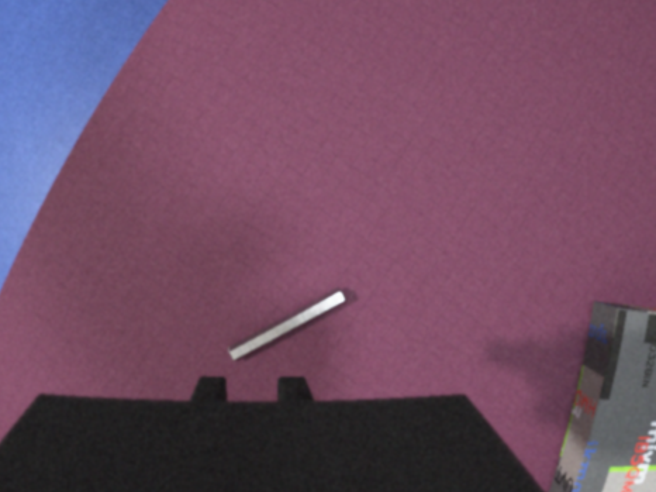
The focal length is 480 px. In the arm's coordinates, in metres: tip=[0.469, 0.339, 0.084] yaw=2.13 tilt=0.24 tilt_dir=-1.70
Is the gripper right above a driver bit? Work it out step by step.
Driver bit: pixel (287, 324)
Where the gripper would land: (291, 324)
Offset right in the picture ≈ -0.001 m
Offset up in the picture ≈ 0.000 m
Picture right, in the arm's axes = (cos(yaw), sin(yaw)) = (cos(2.13), sin(2.13)) = (-0.531, 0.848)
Picture up, in the arm's axes = (-sin(yaw), cos(yaw)) = (-0.848, -0.531)
Move = offset right × picture right + offset up × picture up = -0.001 × (-0.531, 0.848) + 0.000 × (-0.848, -0.531) = (0.001, -0.001) m
New position = tip + move = (0.469, 0.339) + (0.001, -0.001) = (0.470, 0.338) m
Length of the move = √(0.001² + (-0.001)²) = 0.001 m
Lined up (within 0.02 m)? 0.001 < 0.02, so yes
